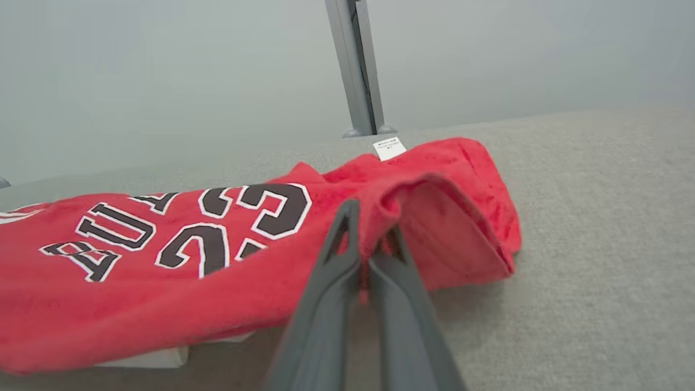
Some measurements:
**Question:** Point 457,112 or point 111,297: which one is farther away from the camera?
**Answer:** point 457,112

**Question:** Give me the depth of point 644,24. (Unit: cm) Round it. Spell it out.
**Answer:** fifty centimetres

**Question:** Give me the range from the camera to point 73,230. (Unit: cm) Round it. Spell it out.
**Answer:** twenty-six centimetres

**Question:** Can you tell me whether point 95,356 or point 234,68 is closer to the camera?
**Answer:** point 95,356

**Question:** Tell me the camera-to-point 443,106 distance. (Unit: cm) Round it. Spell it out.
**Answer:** sixty-four centimetres

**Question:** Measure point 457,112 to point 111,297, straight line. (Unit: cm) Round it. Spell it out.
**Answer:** sixty centimetres

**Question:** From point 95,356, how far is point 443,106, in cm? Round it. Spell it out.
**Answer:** sixty-one centimetres

